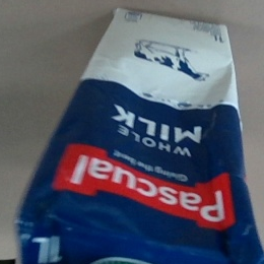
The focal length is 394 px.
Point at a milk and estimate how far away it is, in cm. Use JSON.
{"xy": [140, 212], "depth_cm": 11.5}
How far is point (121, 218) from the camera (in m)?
0.111
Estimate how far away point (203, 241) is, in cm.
11.1
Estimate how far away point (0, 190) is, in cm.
34.0
